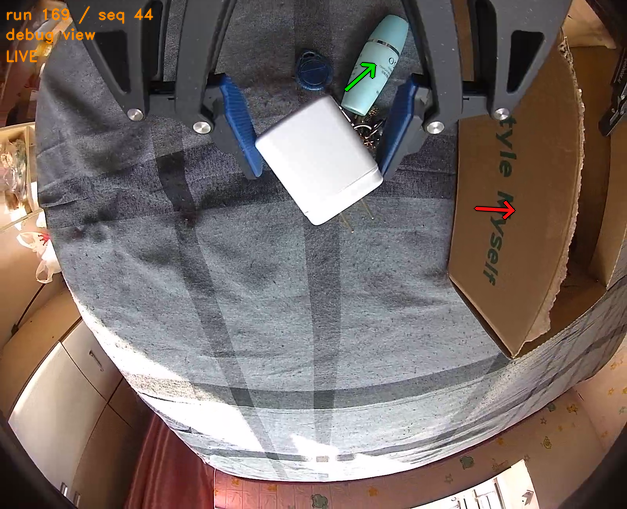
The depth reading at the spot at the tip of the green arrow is 13.0 centimetres.
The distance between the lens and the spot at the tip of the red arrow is 11.3 centimetres.
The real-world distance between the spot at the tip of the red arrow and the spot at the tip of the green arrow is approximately 13.0 centimetres.
